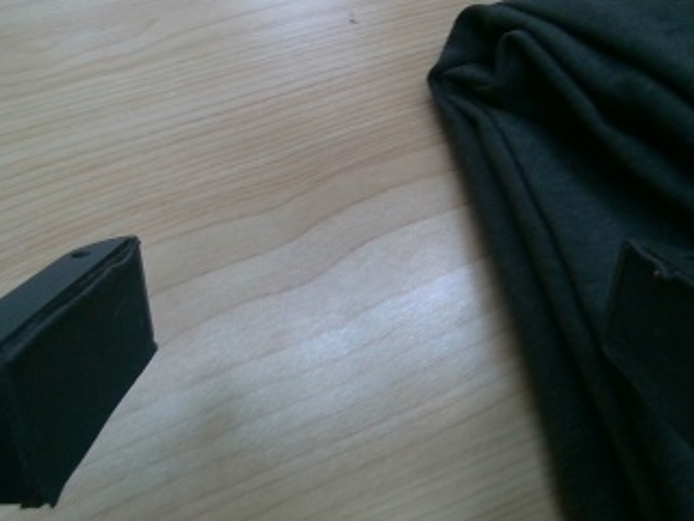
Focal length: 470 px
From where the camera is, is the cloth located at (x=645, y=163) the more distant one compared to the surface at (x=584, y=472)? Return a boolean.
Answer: True
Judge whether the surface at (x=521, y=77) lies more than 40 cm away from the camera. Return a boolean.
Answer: False
